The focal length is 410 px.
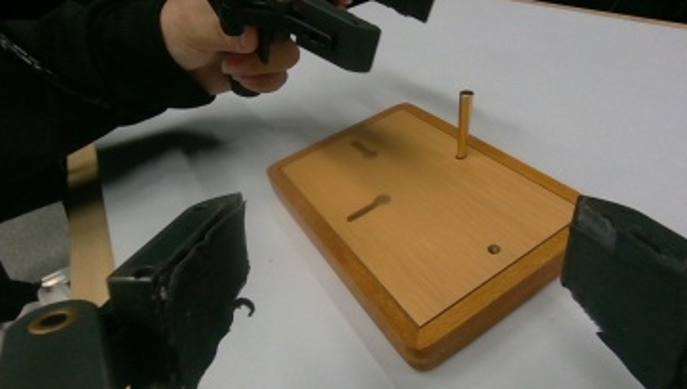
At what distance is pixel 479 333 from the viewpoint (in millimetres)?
177

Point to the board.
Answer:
(418, 221)

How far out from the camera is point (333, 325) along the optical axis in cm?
20.3

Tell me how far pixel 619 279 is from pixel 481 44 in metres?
0.402

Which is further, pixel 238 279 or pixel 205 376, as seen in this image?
pixel 205 376

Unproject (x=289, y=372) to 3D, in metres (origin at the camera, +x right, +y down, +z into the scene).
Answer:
(-0.024, 0.082, 0.189)

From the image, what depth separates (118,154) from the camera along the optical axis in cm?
39.9

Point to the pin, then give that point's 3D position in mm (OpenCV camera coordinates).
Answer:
[465, 126], at (71, -40, 237)

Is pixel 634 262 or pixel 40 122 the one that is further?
pixel 40 122

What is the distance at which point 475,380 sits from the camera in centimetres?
16.7

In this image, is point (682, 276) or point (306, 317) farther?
point (306, 317)

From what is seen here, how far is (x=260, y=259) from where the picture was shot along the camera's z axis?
250 millimetres

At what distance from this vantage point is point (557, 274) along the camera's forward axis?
190mm

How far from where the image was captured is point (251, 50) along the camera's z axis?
25.7cm

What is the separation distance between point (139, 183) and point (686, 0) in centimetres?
199.2

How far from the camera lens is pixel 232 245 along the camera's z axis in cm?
8.6

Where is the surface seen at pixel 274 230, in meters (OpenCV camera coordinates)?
(-0.044, 0.023, 0.268)

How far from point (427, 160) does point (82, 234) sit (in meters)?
0.256

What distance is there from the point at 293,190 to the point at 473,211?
11.0 cm
